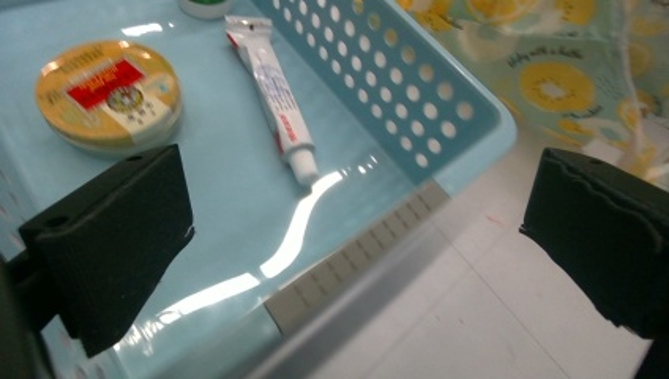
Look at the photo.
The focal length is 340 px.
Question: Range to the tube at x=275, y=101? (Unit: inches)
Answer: 8.5 inches.

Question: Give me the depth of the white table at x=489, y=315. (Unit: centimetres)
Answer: 20.6 centimetres.

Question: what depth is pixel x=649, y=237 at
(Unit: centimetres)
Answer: 5.7 centimetres.

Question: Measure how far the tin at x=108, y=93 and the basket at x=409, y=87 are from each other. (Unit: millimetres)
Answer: 167 millimetres.

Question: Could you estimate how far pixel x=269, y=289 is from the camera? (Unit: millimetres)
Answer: 181 millimetres.

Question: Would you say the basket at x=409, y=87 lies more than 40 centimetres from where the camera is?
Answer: Nope.

